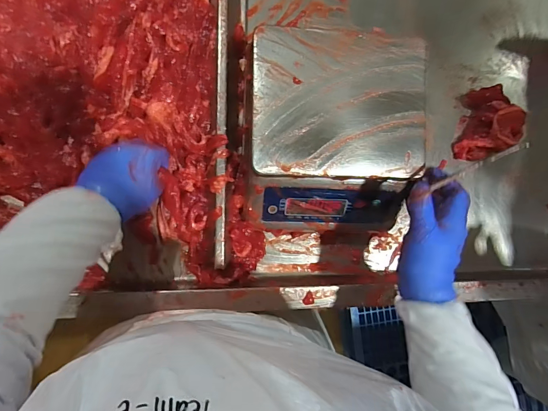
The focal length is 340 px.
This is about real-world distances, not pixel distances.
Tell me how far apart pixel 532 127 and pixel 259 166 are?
53.3 cm

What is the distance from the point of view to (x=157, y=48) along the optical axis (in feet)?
1.602

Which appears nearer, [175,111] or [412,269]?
[412,269]

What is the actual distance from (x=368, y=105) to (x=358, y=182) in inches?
3.94

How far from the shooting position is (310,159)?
16.82 inches

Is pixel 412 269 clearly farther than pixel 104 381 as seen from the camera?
Yes

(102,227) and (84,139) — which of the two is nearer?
(102,227)

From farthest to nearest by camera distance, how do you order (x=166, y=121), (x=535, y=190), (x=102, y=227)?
(x=535, y=190) → (x=166, y=121) → (x=102, y=227)

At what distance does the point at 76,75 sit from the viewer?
46.7 cm

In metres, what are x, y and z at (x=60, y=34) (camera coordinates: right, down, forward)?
(-0.288, -0.230, 0.453)

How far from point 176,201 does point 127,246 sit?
0.099 metres

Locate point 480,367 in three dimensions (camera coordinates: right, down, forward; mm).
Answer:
(215, 170, 363)

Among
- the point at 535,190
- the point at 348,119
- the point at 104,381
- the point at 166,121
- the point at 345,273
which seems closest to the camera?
the point at 104,381

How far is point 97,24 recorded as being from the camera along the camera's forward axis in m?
0.453

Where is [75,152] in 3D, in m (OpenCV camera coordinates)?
(-0.287, -0.076, 0.486)

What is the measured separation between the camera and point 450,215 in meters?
0.408

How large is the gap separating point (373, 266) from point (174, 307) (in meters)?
0.319

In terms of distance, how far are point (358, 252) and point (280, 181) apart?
0.196m

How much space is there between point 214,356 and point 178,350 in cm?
2.5

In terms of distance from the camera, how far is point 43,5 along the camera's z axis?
44.0 cm

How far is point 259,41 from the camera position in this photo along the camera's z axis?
1.398ft

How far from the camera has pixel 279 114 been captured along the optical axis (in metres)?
0.423

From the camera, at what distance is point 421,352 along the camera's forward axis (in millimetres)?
389
